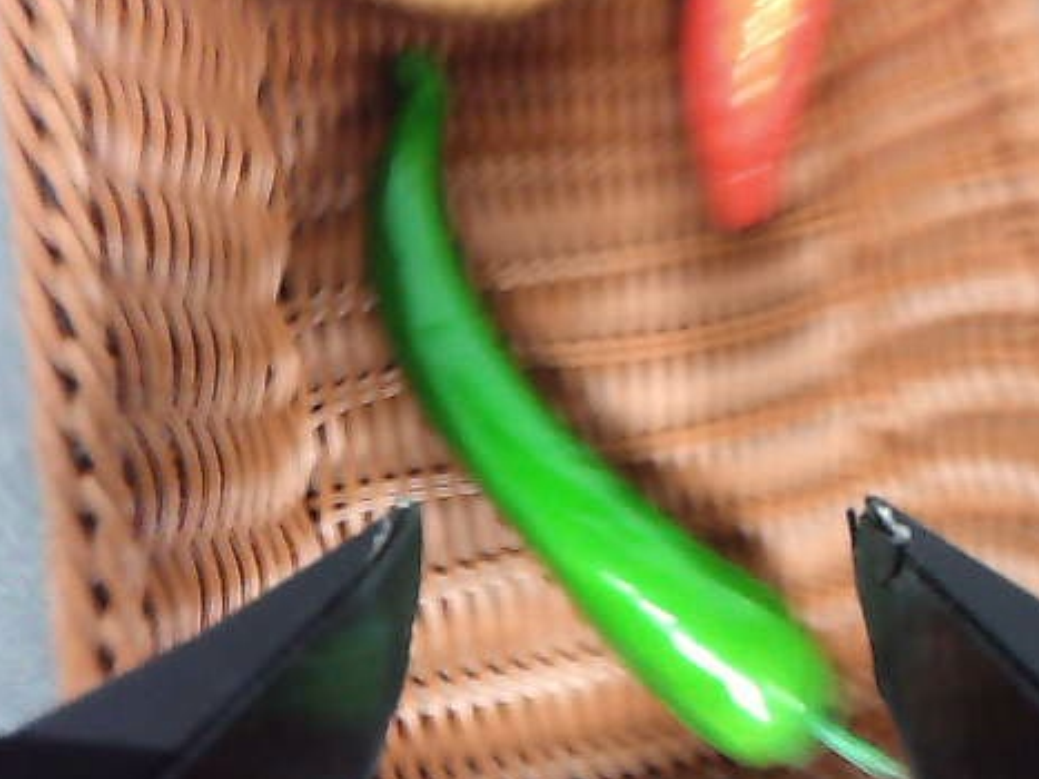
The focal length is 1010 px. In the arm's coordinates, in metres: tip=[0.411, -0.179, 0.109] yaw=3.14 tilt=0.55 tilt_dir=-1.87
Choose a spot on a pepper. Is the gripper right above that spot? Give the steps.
Pepper: pixel (561, 488)
Where the gripper would land: (584, 522)
Error right in the picture ≈ -0.005 m
Error up in the picture ≈ 0.007 m
Picture right, in the arm's axes = (cos(yaw), sin(yaw)) = (cos(3.14), sin(3.14)) = (-1.000, 0.002)
Picture up, in the arm's axes = (-sin(yaw), cos(yaw)) = (-0.002, -1.000)
Move = error right × picture right + error up × picture up = -0.005 × (-1.000, 0.002) + 0.007 × (-0.002, -1.000) = (0.005, -0.007) m
Target = tip + move = (0.411, -0.179) + (0.005, -0.007) = (0.416, -0.186) m
Length of the move = √(0.005² + (-0.007)²) = 0.009 m
Lined up (within 0.02 m)? 0.009 < 0.02, so yes
